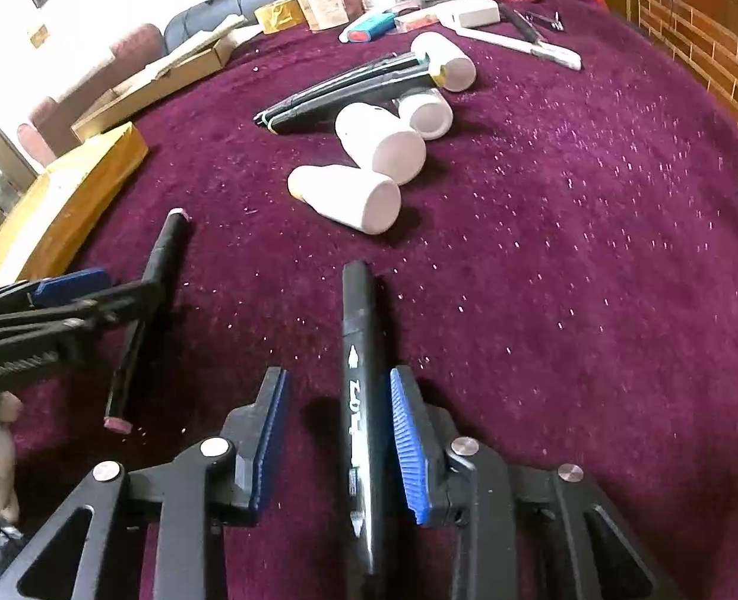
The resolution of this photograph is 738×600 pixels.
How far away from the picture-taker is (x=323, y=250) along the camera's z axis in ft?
0.585

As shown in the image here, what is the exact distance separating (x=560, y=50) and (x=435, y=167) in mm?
191

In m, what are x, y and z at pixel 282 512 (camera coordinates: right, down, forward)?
(-0.030, 0.078, 0.114)

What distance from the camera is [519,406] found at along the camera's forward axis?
4.61 inches

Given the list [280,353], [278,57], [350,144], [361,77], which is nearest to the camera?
[280,353]

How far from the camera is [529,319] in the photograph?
0.436 feet

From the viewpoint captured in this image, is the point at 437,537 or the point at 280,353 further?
the point at 280,353

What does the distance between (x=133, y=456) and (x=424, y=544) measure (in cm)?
13.7

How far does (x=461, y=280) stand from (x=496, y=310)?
2.0 centimetres

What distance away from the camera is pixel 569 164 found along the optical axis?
17.0 cm

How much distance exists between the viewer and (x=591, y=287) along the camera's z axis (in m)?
0.132

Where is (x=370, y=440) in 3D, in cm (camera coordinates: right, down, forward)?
(0.1, 4.4, 10.9)

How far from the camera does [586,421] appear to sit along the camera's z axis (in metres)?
0.106

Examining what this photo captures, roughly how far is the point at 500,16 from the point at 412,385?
0.417m

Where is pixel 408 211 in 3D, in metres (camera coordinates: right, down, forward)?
(0.020, -0.044, 0.178)

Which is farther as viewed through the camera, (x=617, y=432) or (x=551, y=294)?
(x=551, y=294)

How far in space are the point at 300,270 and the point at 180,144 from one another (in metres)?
0.258

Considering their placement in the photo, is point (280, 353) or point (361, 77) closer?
point (280, 353)

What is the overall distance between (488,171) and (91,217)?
0.337m

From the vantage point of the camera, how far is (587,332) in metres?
0.123

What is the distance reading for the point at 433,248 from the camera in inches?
6.40

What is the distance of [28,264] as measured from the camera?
203 mm

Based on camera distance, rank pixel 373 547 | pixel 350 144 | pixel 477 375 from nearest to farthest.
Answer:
pixel 373 547, pixel 477 375, pixel 350 144
